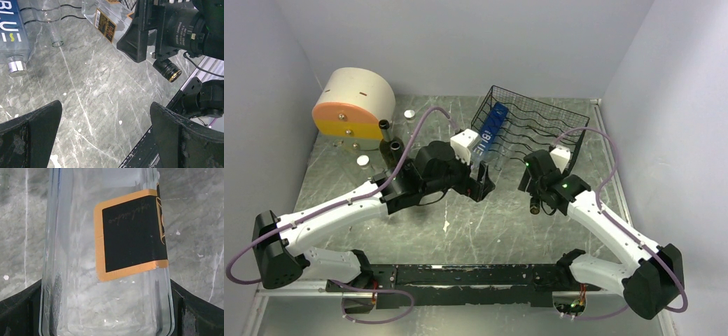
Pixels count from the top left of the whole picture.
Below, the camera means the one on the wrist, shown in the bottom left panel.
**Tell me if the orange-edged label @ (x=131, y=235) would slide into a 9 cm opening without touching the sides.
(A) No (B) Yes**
(B) Yes

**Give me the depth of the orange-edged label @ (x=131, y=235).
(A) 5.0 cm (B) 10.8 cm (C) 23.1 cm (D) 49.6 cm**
(B) 10.8 cm

